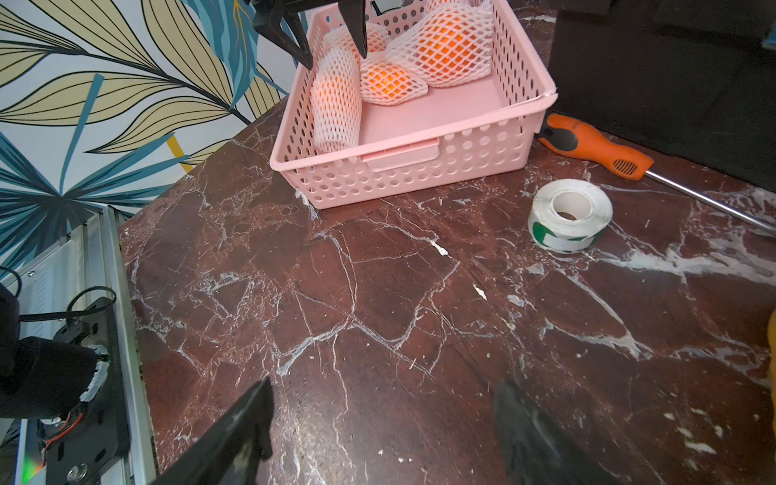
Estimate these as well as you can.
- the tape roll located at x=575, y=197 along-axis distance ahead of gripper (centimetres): 15.3
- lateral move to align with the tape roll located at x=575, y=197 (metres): right: 0.158
